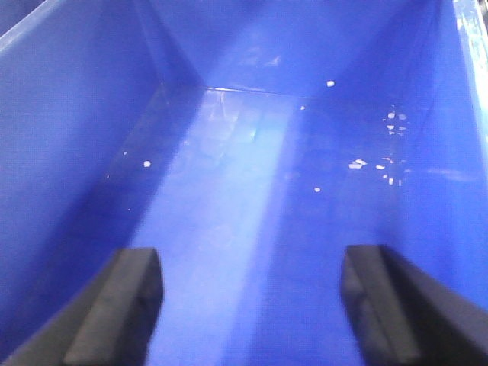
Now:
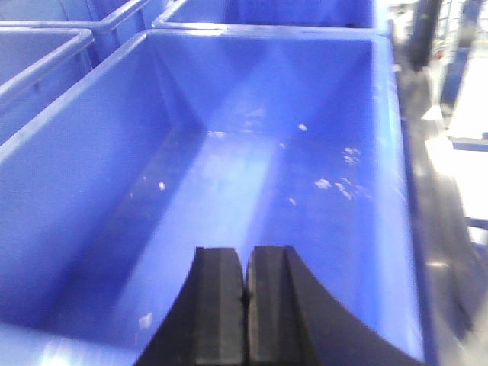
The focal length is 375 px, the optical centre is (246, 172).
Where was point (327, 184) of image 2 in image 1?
[365, 167]
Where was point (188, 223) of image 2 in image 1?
[183, 217]
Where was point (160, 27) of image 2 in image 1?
out of view
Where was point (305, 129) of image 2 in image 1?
[333, 86]
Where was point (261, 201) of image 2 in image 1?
[277, 188]
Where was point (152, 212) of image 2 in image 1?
[135, 201]
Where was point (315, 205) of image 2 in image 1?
[348, 194]
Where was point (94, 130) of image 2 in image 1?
[44, 98]
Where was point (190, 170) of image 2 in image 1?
[184, 142]
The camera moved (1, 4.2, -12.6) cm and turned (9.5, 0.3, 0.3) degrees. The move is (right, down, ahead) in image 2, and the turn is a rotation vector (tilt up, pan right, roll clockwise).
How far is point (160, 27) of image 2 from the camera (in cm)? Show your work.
Match in image 1: out of view, so can't triangulate
Depth ≈ 55.8 cm
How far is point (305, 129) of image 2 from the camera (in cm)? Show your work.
Match in image 1: (333, 86)
Lens distortion: small
With the camera's turn undone = (333, 86) rotated by (-9.5, -0.3, -0.3) degrees = (329, 149)
Parallax in x = 329 − 305 = 24 px
Pixels from centre = 329 − 246 = 83 px
Depth = (focal length × move right − pixels from centre × move ahead) / parallax = (375 × 1 − 83 × (-12.6)) / 24 = (375 − (-1045.8)) / 24 = 1420.8 / 24 = 59.2 cm
